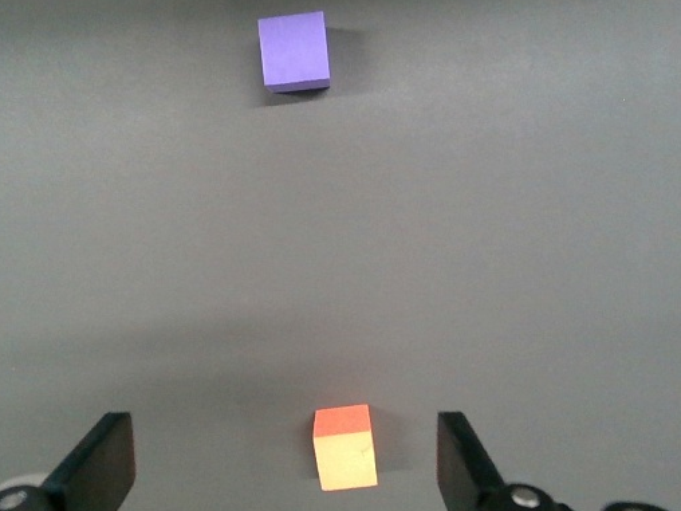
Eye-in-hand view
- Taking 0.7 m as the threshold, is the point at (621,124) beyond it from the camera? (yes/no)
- no
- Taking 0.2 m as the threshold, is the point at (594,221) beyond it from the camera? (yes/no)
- yes
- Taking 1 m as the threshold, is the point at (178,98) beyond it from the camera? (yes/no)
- no
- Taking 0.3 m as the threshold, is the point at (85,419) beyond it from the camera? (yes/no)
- yes
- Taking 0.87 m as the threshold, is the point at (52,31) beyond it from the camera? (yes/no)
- no
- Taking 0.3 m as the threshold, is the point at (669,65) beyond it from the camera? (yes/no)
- yes
